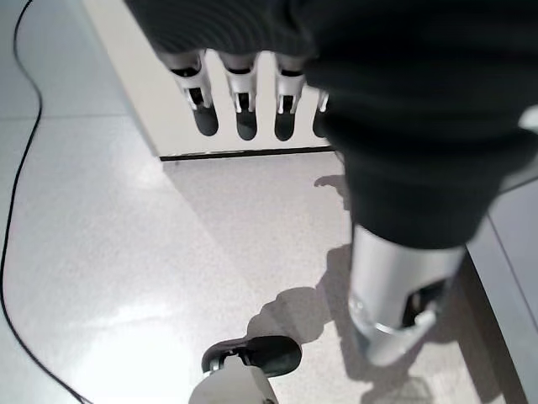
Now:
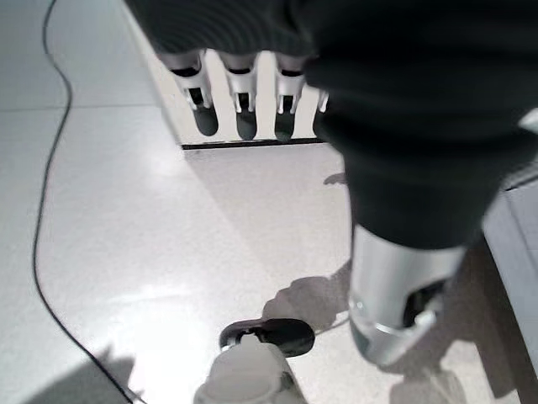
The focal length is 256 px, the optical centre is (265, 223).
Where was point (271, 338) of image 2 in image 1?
[256, 359]
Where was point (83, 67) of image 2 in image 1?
[53, 76]
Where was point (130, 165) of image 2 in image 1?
[105, 178]
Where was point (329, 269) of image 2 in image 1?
[315, 281]
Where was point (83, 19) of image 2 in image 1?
[53, 26]
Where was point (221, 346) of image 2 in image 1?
[203, 370]
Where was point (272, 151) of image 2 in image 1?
[255, 161]
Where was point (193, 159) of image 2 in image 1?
[172, 171]
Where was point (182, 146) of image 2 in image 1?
[160, 158]
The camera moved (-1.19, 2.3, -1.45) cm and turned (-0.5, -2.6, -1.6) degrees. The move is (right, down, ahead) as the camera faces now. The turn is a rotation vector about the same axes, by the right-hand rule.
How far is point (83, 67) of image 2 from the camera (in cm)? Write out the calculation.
In image 1: (53, 76)
Lens distortion: small
Without the rotation = (53, 76) rotated by (0.5, 2.6, 1.6) degrees = (75, 73)
Disparity in x = 75 - 83 = -8 px, too small to triangulate
Depth by eye: about 72.3 cm
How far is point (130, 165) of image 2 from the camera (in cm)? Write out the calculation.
In image 1: (105, 178)
Lens distortion: small
Without the rotation = (105, 178) rotated by (0.5, 2.6, 1.6) degrees = (122, 173)
Disparity in x = 122 - 130 = -8 px, too small to triangulate
Depth by eye: about 62.5 cm
